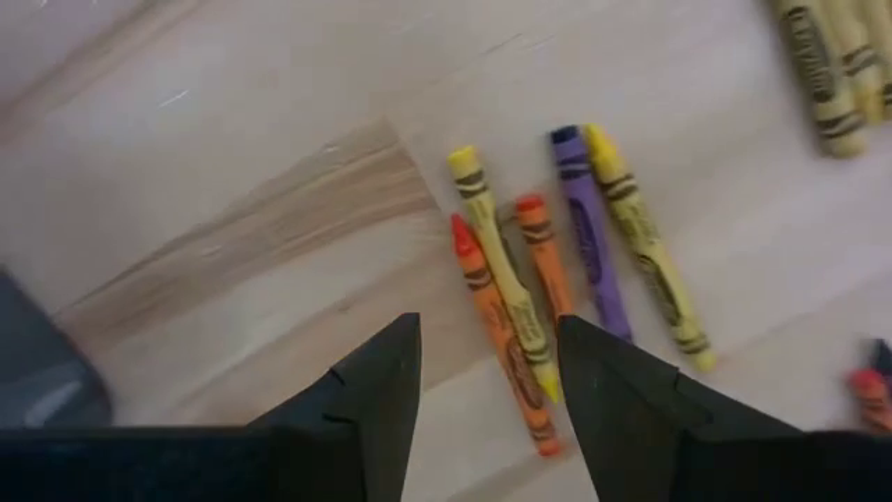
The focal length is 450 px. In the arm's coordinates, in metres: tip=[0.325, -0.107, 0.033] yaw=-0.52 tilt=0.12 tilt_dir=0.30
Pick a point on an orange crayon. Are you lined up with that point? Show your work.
Orange crayon: pixel (488, 297)
Spot straight below the gripper: (473, 287)
Gap right in the picture ≈ 0.005 m
Gap up in the picture ≈ -0.004 m
Picture right, in the arm's axes = (cos(yaw), sin(yaw)) = (cos(-0.52), sin(-0.52)) = (0.868, -0.497)
Picture up, in the arm's axes = (-sin(yaw), cos(yaw)) = (0.497, 0.868)
Move = gap right · picture right + gap up · picture up = 0.005 · (0.868, -0.497) + (-0.004) · (0.497, 0.868) = (0.002, -0.006) m
New position = tip + move = (0.325, -0.107) + (0.002, -0.006) = (0.327, -0.113) m
Distance to move = √(0.002² + (-0.006)²) = 0.006 m
Lined up (within 0.02 m)? 0.006 < 0.02, so yes
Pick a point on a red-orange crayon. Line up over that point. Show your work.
Red-orange crayon: pixel (866, 381)
Spot straight below the gripper: (473, 287)
Gap right in the picture ≈ 0.141 m
Gap up in the picture ≈ -0.039 m
Picture right, in the arm's axes = (cos(yaw), sin(yaw)) = (cos(-0.52), sin(-0.52)) = (0.868, -0.497)
Picture up, in the arm's axes = (-sin(yaw), cos(yaw)) = (0.497, 0.868)
Move = gap right · picture right + gap up · picture up = 0.141 · (0.868, -0.497) + (-0.039) · (0.497, 0.868) = (0.103, -0.104) m
New position = tip + move = (0.325, -0.107) + (0.103, -0.104) = (0.428, -0.211) m
Distance to move = √(0.103² + (-0.104)²) = 0.146 m
Lined up to begin with (within 0.02 m)? 0.146 ≥ 0.02, so no
